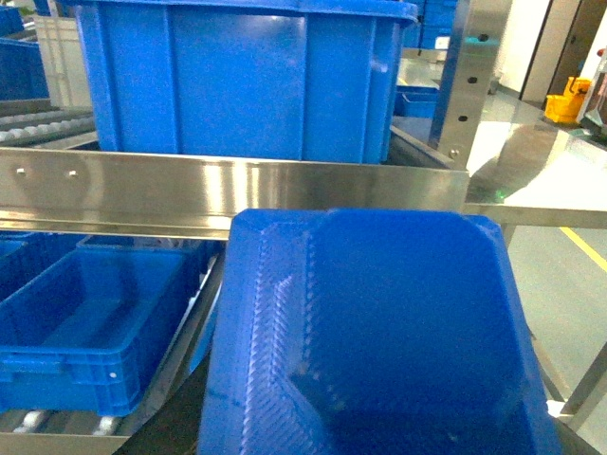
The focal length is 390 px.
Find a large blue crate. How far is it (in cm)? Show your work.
Pixel: (238, 80)
Edges: (88, 81), (395, 81)
Apparent size = 395 - 88 = 307 px
Real size ≈ 31.6 cm
Depth = focal length * real size / apparent size = 390 * 31.6 / 307 = 40.1 cm
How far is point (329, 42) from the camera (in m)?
0.370
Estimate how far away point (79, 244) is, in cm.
108.5
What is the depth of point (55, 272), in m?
0.967
